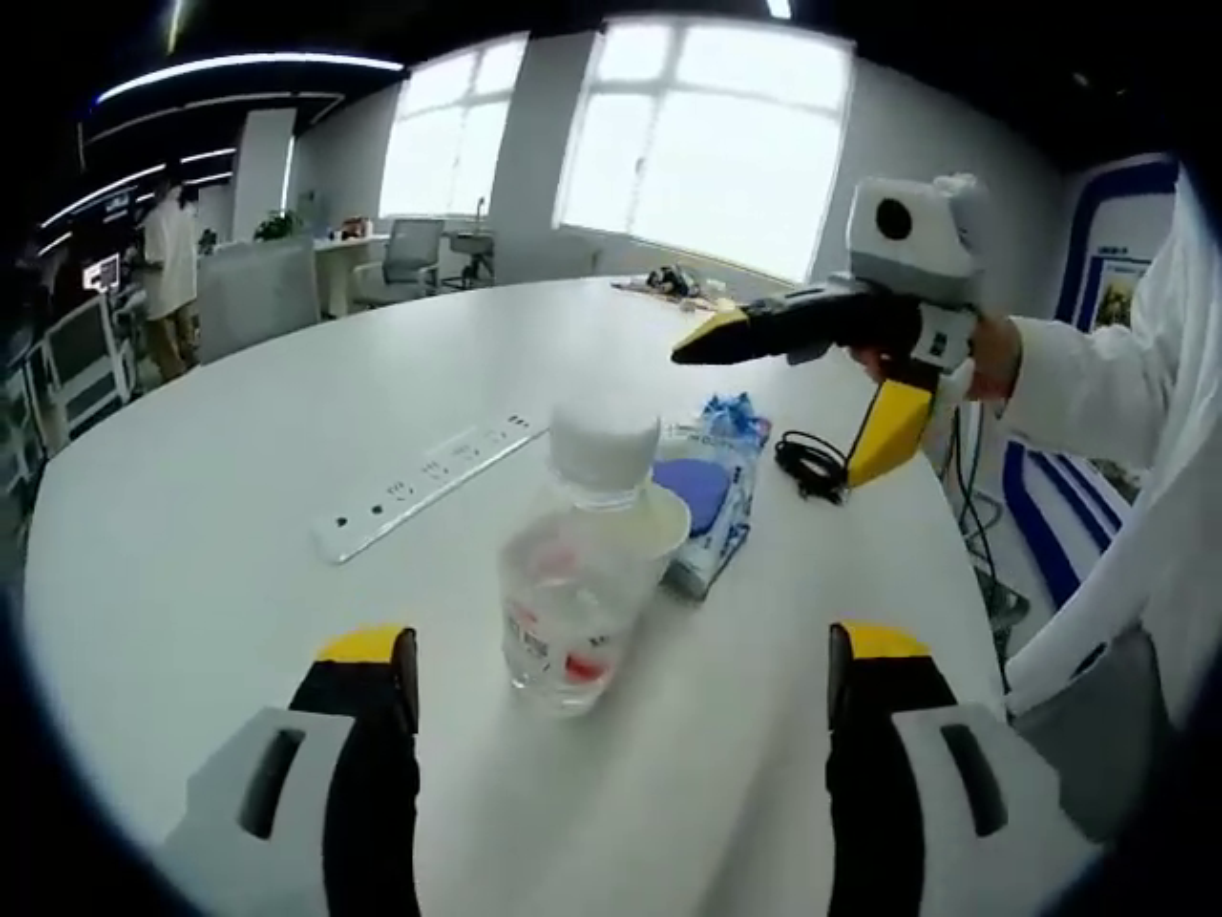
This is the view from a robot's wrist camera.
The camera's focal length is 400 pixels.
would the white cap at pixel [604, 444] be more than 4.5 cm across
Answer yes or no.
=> no
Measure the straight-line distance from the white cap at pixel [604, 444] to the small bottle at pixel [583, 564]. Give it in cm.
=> ~4.1 cm
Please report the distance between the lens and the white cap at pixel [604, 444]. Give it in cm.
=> ~10.7 cm
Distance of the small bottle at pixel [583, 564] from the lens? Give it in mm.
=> ~122 mm
